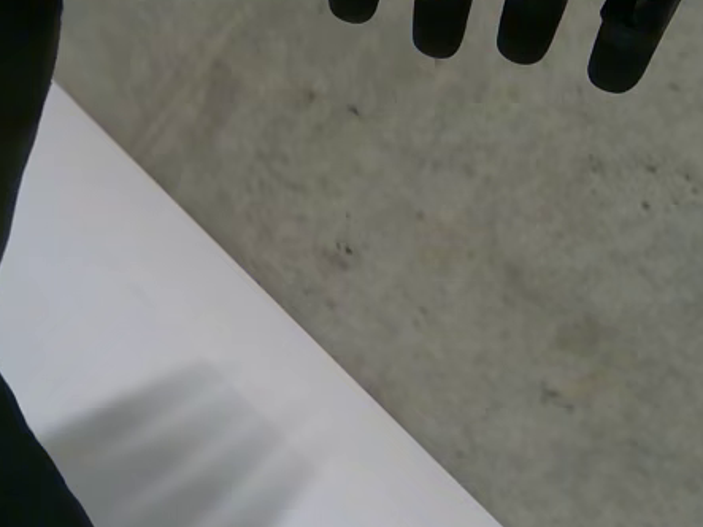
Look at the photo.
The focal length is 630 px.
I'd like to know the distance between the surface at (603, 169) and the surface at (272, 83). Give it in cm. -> about 28.0 cm
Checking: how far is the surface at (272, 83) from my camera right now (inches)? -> about 21.3 in
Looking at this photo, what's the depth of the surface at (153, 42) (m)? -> about 0.566 m
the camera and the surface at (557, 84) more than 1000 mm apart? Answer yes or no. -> no
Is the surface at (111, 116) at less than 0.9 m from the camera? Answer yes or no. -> yes
